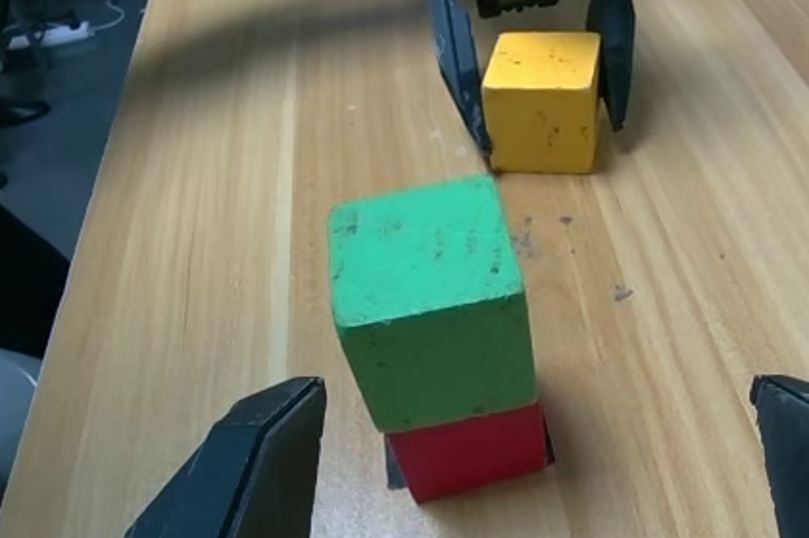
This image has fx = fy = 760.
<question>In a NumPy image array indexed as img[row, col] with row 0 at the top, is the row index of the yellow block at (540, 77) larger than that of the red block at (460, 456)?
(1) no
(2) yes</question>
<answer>(1)</answer>
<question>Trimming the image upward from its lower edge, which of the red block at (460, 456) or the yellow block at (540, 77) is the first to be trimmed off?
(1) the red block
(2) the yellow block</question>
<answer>(1)</answer>
